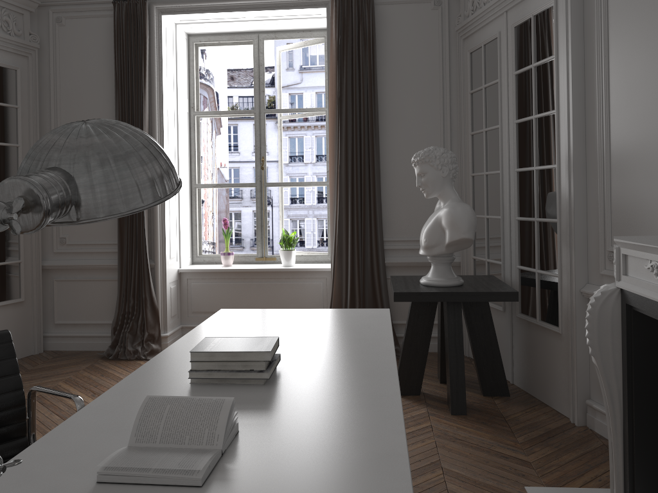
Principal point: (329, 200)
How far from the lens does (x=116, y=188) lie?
0.71 metres

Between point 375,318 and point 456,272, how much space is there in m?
2.31

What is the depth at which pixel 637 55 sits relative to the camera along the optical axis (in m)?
2.85

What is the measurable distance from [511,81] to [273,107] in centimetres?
510

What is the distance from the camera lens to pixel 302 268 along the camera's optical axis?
5293 mm

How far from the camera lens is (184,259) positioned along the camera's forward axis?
18.1ft

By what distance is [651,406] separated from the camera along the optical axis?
2275 mm

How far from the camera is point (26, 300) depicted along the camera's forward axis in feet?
16.3

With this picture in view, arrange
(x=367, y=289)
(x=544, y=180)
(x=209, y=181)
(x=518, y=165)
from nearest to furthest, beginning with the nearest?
(x=544, y=180)
(x=518, y=165)
(x=367, y=289)
(x=209, y=181)

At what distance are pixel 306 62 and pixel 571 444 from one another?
6.69m

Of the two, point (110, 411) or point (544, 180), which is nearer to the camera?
point (110, 411)

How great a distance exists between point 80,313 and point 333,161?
2.68 meters

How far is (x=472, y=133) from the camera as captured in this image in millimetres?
4545

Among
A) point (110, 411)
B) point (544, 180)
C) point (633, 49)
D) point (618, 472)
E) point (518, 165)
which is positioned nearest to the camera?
point (110, 411)

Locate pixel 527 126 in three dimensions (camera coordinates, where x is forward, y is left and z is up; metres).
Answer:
(3.77, -1.32, 0.49)

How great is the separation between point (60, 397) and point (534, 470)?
3.06 m

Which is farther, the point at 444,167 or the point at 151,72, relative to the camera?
the point at 151,72

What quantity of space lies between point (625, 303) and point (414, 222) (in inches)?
104

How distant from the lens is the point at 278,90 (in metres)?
6.16

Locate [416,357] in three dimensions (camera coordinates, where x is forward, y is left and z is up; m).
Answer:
(3.80, -0.59, -1.05)

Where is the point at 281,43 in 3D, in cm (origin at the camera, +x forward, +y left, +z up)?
(857, 71, 236)

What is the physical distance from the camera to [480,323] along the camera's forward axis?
12.4 feet

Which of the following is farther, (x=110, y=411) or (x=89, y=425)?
(x=110, y=411)
